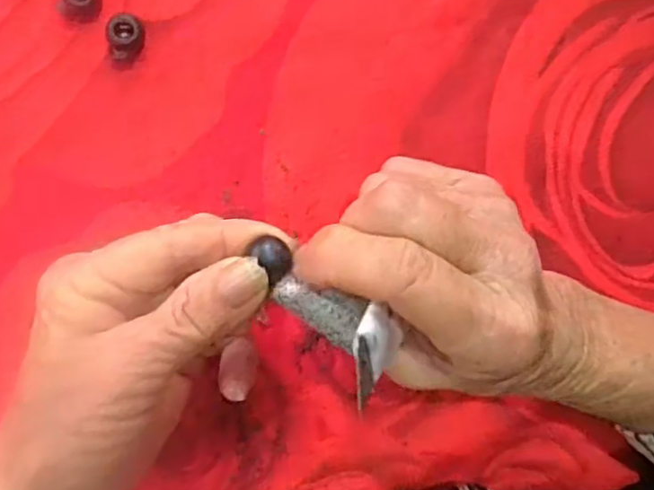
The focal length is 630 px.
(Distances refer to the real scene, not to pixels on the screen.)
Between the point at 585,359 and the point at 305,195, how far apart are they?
12.9cm

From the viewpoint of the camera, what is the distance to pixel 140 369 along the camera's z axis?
7.91 inches

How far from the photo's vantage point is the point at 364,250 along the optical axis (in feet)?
0.61

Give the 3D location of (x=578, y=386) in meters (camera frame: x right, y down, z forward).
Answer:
(0.096, 0.052, 0.249)

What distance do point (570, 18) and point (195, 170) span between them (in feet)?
0.61

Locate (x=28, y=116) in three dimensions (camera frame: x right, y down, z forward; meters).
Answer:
(-0.126, -0.055, 0.256)

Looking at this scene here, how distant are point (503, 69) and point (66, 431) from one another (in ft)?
0.74

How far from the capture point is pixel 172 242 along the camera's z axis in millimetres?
216

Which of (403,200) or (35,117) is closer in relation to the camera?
(403,200)

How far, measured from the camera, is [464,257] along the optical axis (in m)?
0.19

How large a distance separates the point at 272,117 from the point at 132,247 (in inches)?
3.47

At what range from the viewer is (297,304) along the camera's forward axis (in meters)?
0.21

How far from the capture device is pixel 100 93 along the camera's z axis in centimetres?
26.1

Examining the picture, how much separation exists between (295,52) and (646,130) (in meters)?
0.17

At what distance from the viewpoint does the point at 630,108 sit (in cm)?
29.3

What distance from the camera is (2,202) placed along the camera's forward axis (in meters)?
0.26

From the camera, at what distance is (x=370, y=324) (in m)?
0.19

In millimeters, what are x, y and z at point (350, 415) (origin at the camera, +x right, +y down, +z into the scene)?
(10, 73, 288)

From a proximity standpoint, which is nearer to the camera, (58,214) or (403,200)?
(403,200)

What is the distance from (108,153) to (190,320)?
102mm
